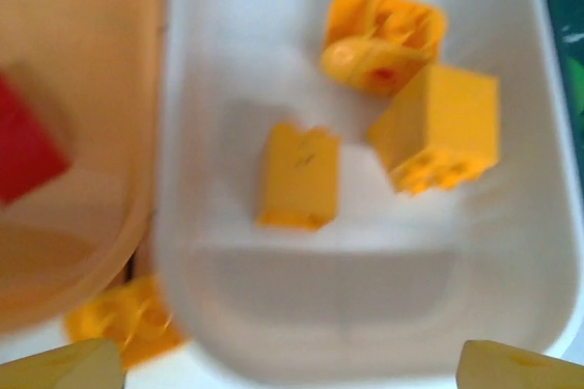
Q: To the gripper's fingertips, which is closer: the red brick located at (5, 136) or the stray yellow-orange brick located at (124, 321)?
A: the stray yellow-orange brick
Q: To reach the white tray located at (213, 302), which way would the orange tray located at (78, 63) need to slide across the image, right or left?
A: right
Q: When the red brick located at (5, 136) is moved to the white tray located at (213, 302), is the motion up or down in the image?
A: down
Q: Picture-wise, is the stray yellow-orange brick located at (124, 321) up or down from the orange tray located at (78, 63)?
A: down
